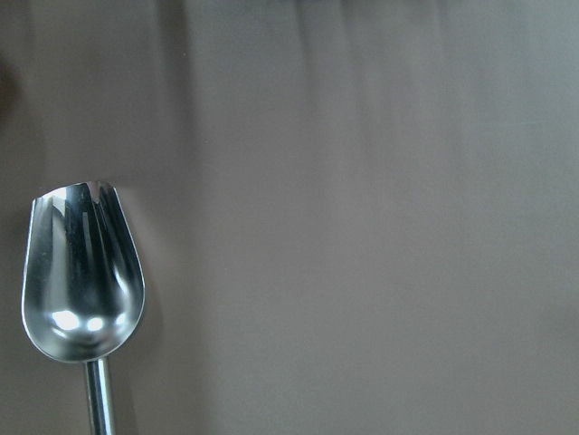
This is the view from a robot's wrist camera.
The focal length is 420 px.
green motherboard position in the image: No green motherboard in view.
brown table in view: Yes.
